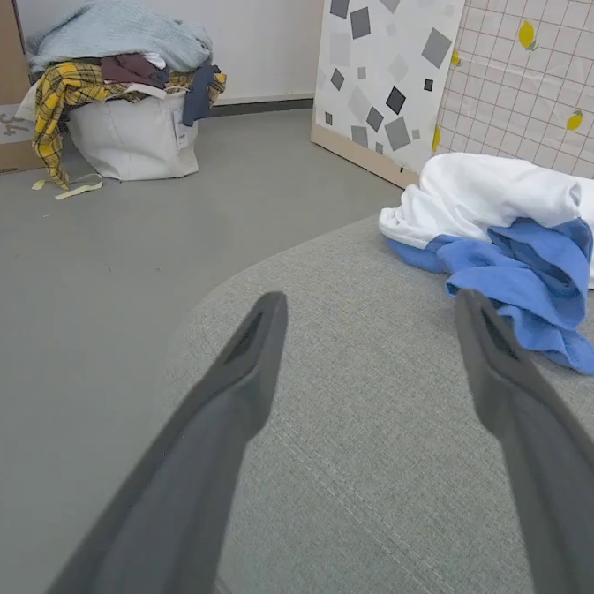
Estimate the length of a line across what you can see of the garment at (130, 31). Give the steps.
True size ≈ 41.4 cm
Edges: (40, 32), (205, 31)
Apparent size = √((205 − 40)² + (32 − 31)²) = 165 px
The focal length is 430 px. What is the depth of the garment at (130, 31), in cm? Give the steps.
Depth = focal length × true size ÷ apparent size = 430 × 41.4 ÷ 165 = 107.9 cm
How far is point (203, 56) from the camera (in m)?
1.165
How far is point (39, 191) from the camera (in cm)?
113.0
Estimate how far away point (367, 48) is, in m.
1.303
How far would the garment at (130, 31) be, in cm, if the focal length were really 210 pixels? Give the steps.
Depth = focal length × true size ÷ apparent size = 210 × 41.4 ÷ 165 = 52.7 cm
